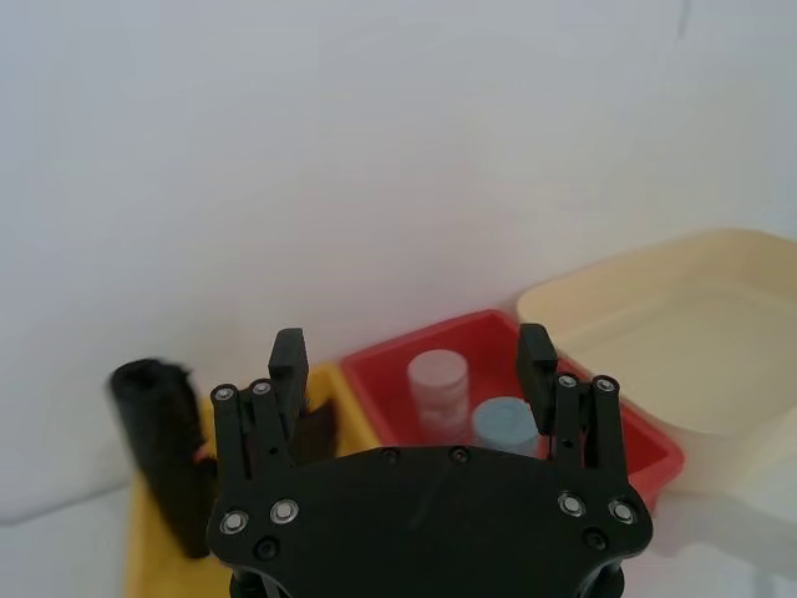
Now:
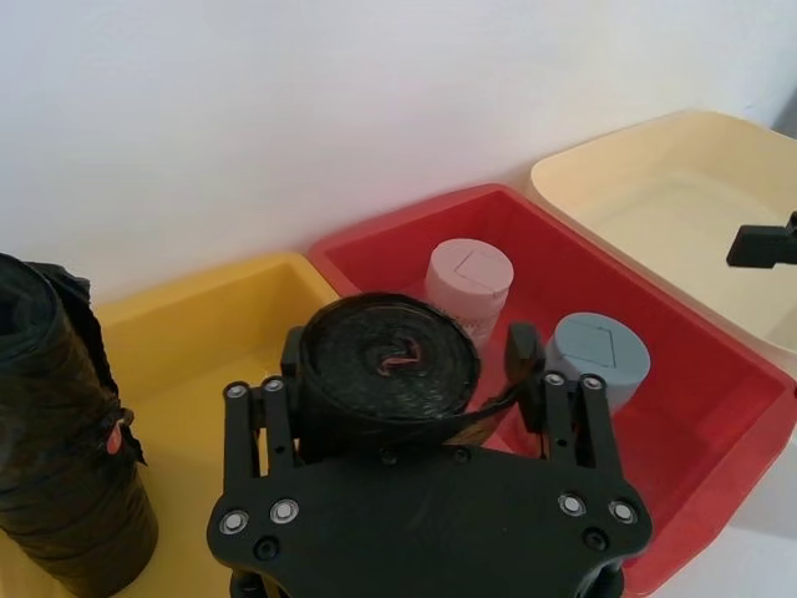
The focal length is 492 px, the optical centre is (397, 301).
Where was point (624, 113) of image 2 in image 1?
[615, 242]
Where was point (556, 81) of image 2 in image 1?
[525, 232]
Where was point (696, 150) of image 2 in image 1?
[725, 259]
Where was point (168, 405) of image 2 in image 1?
hidden
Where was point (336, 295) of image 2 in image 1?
[349, 391]
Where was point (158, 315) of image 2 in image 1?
hidden
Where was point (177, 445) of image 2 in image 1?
hidden
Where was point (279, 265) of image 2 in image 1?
[319, 372]
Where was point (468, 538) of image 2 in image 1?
on the gripper
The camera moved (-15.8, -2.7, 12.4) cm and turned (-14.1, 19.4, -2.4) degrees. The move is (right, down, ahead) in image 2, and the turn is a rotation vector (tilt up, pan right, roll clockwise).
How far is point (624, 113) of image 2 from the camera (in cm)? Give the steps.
Match in image 1: (615, 242)
Lens distortion: small
Corrected for the turn = (615, 242) rotated by (14.1, -19.4, 2.4) degrees = (446, 129)
Disparity in x = 446 - 624 = -178 px
Pixels from centre = 446 - 397 = 49 px
Depth = (focal length * move right - pixels from centre * move ahead) / disparity = (492 * (-15.8) - 49 * 12.4) / (-178) = (-7773.6 - 607.6) / (-178) = -8381.2 / (-178) = 47.1 cm
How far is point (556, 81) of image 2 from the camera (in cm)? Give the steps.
Match in image 1: (525, 232)
Lens distortion: small
Corrected for the turn = (525, 232) rotated by (14.1, -19.4, 2.4) degrees = (363, 107)
Disparity in x = 363 - 556 = -193 px
Pixels from centre = 363 - 397 = -34 px
Depth = (focal length * move right - pixels from centre * move ahead) / disparity = (492 * (-15.8) - (-34) * 12.4) / (-193) = (-7773.6 - (-421.6)) / (-193) = -7352 / (-193) = 38.1 cm
